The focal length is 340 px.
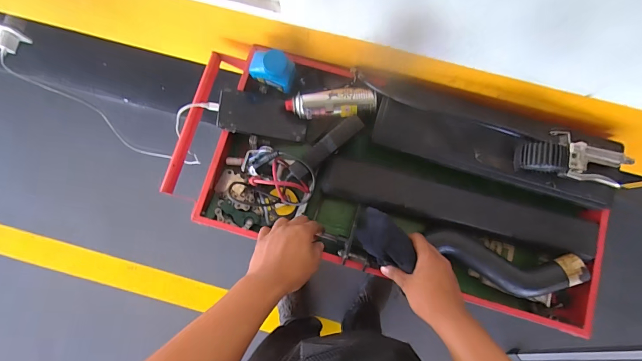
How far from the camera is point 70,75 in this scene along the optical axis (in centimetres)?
126.4

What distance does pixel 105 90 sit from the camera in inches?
52.72

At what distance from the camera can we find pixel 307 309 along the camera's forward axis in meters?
1.21

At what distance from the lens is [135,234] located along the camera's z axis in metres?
1.41

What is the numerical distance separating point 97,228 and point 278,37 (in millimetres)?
1228

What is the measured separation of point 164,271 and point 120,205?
332mm

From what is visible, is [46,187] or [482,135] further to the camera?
[46,187]

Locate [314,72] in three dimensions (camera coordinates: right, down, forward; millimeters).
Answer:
(-13, -204, 645)

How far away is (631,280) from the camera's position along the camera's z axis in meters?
1.13

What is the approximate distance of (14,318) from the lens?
53.22 inches

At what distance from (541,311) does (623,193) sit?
760mm

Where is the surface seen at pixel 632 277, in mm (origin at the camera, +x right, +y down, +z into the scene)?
(1025, 317, 1124)

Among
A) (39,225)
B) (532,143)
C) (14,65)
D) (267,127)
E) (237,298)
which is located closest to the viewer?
(237,298)

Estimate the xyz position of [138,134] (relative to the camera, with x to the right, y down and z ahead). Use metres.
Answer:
(-0.734, -0.187, 1.377)

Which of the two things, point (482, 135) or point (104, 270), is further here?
point (104, 270)

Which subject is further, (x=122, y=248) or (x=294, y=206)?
(x=122, y=248)

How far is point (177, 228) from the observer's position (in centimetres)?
143.2

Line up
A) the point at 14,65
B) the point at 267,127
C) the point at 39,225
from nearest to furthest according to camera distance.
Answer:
the point at 267,127 < the point at 14,65 < the point at 39,225

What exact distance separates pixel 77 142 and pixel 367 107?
131.2 cm

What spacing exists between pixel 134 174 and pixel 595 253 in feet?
4.73

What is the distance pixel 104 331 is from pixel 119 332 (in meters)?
0.07

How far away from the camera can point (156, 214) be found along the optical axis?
139.6 centimetres

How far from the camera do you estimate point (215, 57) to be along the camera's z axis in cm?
65.4
